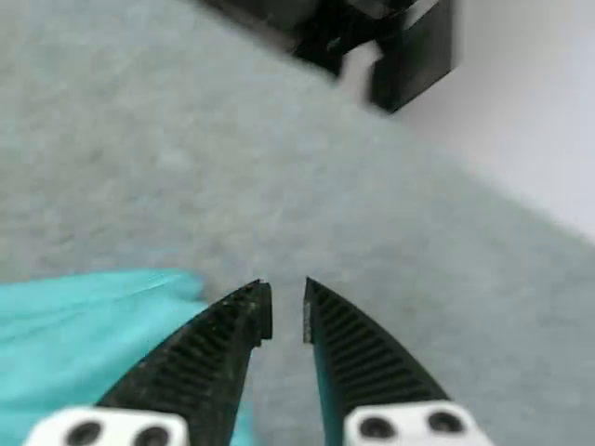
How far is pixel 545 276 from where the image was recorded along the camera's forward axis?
0.318 meters

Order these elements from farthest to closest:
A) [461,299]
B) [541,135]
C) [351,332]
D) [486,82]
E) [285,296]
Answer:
[486,82], [541,135], [461,299], [285,296], [351,332]

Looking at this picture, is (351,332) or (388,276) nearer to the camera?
(351,332)

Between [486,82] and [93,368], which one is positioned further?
[486,82]

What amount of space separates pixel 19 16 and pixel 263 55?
0.137 metres

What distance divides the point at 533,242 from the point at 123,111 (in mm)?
300

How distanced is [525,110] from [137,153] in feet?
1.736

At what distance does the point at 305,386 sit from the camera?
0.764 ft

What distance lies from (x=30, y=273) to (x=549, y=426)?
0.333m

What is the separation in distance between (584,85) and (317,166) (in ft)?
1.399

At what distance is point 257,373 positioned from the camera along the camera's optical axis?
22.5cm

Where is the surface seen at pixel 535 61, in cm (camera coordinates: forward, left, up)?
(56.8, -32.7, 20.9)

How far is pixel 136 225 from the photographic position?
219mm

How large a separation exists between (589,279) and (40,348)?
1.243 feet

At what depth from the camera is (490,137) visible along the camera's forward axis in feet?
1.968

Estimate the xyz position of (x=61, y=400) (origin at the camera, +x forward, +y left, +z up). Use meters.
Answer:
(0.190, 0.103, -0.083)

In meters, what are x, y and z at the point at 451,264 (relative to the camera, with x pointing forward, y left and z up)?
(0.289, -0.109, -0.032)

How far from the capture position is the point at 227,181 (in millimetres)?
244

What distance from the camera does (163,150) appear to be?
234 millimetres

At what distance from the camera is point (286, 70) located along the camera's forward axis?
27.9 cm

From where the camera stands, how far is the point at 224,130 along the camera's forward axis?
25.1 cm

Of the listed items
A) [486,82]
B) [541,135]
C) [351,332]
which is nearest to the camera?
[351,332]
